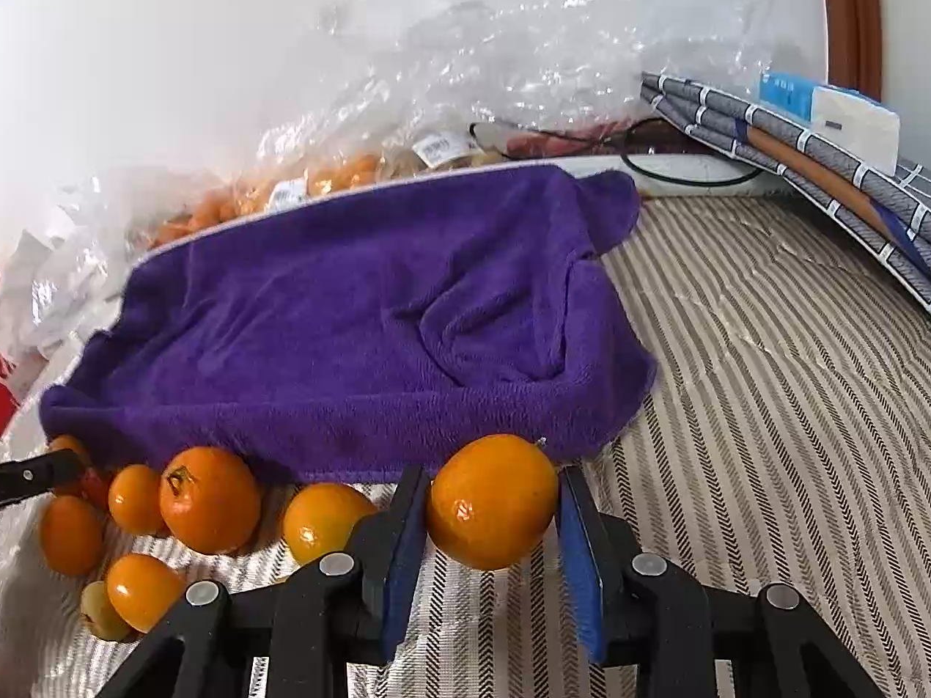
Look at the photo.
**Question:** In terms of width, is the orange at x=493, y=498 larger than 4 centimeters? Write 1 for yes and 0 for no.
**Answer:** 0

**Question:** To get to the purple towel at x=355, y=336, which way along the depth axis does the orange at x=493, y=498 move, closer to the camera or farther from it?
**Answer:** farther

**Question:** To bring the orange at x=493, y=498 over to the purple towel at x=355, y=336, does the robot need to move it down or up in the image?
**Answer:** up

